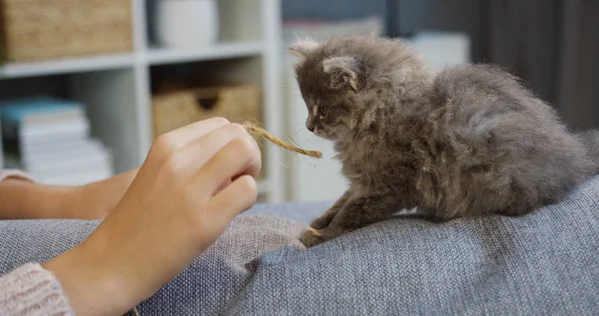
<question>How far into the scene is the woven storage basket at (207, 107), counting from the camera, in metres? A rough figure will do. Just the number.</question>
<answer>2.91</answer>
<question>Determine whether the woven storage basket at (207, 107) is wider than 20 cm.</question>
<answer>Yes.</answer>
